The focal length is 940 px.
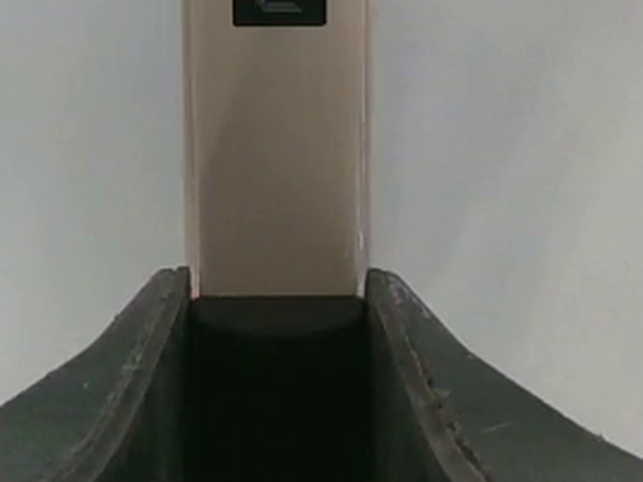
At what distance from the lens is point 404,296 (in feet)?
0.422

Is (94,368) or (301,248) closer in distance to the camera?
(94,368)

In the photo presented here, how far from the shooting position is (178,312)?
122mm

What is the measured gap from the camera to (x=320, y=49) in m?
0.124

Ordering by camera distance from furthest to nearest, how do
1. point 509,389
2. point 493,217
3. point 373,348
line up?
point 493,217 → point 373,348 → point 509,389

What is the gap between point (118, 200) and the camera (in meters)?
0.236

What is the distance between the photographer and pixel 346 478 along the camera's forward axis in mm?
132

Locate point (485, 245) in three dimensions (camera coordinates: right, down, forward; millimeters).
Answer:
(40, 1, 233)

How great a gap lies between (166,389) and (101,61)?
0.513 feet

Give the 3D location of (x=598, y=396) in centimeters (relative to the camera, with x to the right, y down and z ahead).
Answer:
(6.7, 3.8, 23.4)

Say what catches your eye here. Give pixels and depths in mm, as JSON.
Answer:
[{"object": "beige stapler", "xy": [277, 8], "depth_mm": 123}]

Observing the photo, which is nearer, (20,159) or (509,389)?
(509,389)

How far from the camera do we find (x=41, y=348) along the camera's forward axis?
239mm

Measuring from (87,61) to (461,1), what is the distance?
9.5 centimetres

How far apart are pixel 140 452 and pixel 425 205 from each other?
0.161m

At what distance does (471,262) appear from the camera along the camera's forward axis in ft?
0.766

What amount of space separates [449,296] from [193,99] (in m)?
0.123

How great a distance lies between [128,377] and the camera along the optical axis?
9.8cm
